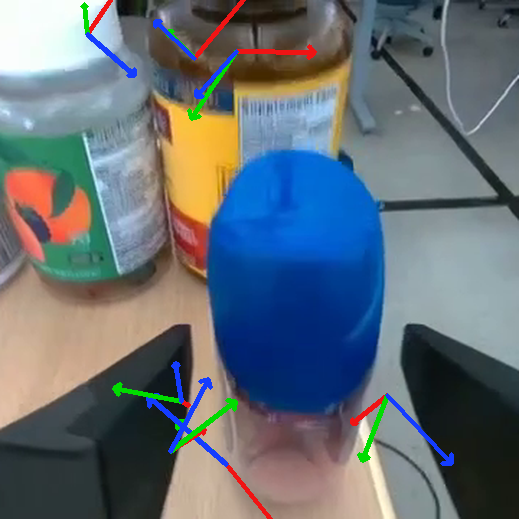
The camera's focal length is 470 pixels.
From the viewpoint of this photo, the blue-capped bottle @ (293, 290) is 0.09 m away.
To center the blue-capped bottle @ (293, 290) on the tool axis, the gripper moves 0.00 m left and 0.02 m up.
